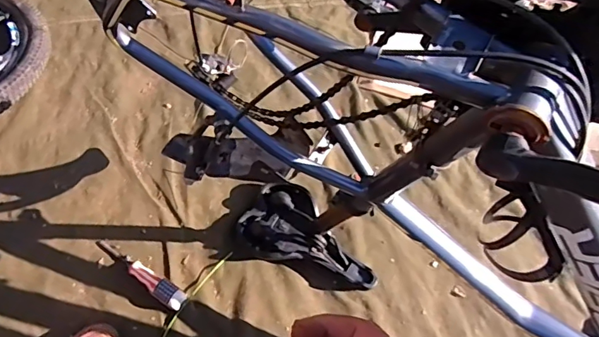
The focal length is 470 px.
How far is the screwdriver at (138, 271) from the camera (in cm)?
81.2
